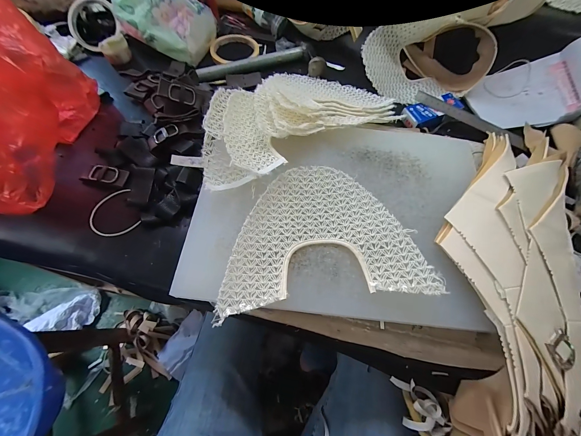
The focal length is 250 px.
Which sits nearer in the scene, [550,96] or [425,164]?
[425,164]

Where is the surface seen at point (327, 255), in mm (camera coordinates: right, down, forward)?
(42, 42, 279)

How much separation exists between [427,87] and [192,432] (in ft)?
2.17

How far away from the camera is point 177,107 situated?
37.5 cm

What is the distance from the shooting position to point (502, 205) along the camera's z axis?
28.3 centimetres

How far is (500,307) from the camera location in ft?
0.79

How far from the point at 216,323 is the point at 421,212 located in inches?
10.36

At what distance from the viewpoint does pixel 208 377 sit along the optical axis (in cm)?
35.0

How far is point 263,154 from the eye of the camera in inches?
12.00

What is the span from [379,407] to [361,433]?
0.04 meters

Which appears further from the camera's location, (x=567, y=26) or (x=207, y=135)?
(x=567, y=26)

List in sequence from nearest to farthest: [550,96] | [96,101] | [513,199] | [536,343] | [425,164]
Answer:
[536,343], [513,199], [425,164], [96,101], [550,96]

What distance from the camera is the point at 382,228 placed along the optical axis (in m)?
0.28

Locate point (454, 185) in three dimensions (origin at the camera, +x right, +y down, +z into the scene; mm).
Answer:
(214, -43, 324)

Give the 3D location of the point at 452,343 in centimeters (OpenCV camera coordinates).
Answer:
(17.3, 13.3, 26.4)

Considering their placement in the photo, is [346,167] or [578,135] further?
[578,135]

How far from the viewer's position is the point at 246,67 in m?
0.45

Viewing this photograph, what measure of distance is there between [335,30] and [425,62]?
19.0 cm

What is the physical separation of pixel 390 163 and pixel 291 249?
18.4 cm

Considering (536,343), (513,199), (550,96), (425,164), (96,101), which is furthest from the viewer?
(550,96)

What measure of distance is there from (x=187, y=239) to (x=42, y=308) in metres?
1.06

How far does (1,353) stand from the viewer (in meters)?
0.48

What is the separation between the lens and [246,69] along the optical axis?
17.80 inches
